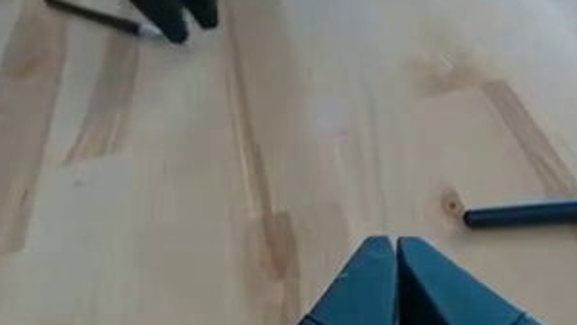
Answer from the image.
Which has the larger depth value, the spot at (100, 12) or the spot at (522, 122)? Format: JSON
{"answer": "spot at (100, 12)"}
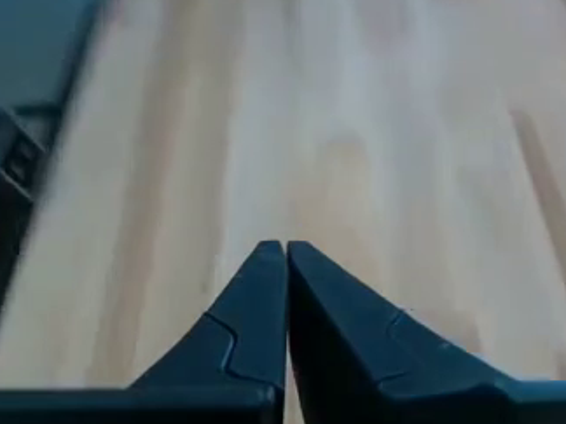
Which has the larger depth value, the spot at (455, 367) or the spot at (95, 49)? Format: JSON
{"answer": "spot at (95, 49)"}
